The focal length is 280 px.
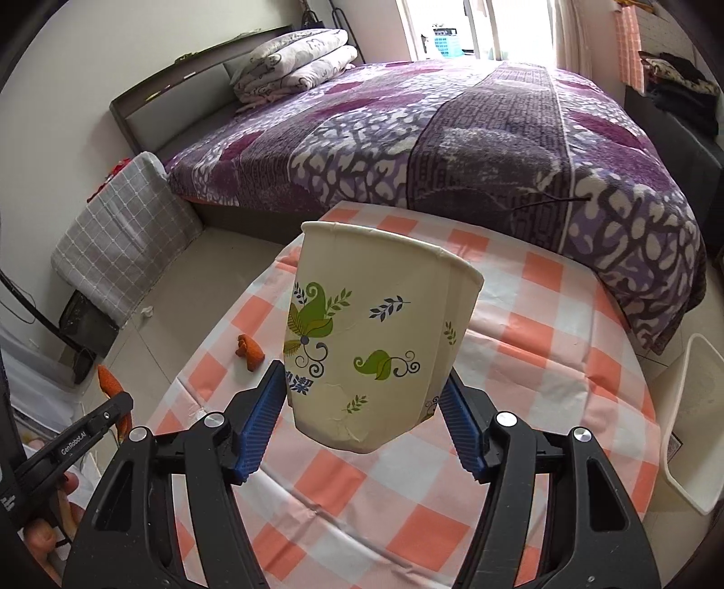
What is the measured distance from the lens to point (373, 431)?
9.0cm

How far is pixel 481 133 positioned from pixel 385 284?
0.439 m

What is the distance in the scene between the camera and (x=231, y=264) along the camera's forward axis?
3.056 ft

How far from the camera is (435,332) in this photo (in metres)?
0.086

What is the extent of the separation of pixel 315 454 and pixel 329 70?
1.746m

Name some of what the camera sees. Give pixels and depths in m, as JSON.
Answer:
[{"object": "crumpled paper cup", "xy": [371, 335], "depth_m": 0.087}]

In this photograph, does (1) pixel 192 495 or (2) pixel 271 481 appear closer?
(1) pixel 192 495

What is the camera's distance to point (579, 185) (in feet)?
0.907

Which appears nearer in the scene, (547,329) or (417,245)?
(417,245)

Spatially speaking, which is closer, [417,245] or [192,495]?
[192,495]

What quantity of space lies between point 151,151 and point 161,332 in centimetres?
101.5

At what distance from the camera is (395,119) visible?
47.6 centimetres

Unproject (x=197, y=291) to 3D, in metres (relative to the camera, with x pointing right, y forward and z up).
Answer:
(-0.603, 0.899, 0.018)

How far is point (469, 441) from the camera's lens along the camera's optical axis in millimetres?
72

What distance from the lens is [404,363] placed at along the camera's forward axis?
8.7 centimetres

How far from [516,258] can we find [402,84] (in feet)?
2.655

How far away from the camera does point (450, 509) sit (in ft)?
0.607

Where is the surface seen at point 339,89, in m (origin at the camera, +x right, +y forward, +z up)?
(-0.097, 0.958, 0.883)
